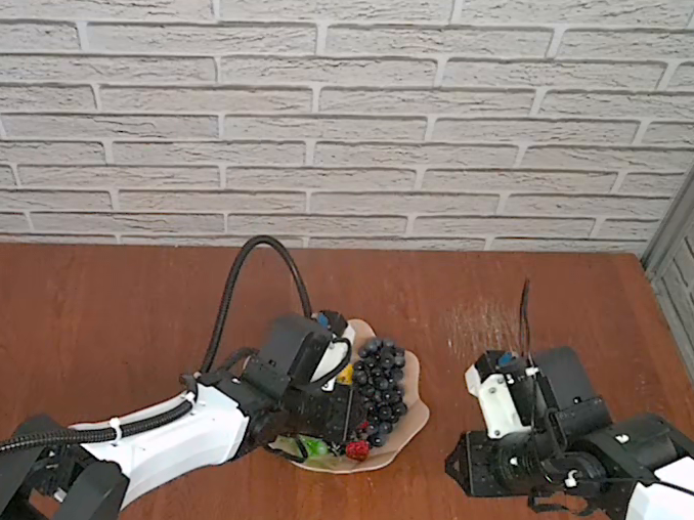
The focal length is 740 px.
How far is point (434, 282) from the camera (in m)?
1.234
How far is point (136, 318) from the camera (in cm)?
116.7
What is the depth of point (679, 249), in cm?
123.5
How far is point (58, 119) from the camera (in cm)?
109.1
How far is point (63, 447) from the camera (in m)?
0.542
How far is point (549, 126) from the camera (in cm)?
110.3
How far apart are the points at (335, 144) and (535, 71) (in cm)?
29.8
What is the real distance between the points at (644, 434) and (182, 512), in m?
0.572
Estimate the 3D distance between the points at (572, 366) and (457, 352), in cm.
48.8
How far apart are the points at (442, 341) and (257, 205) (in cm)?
36.9
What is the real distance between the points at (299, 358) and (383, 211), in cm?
54.4
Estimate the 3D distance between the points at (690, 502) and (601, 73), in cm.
72.8
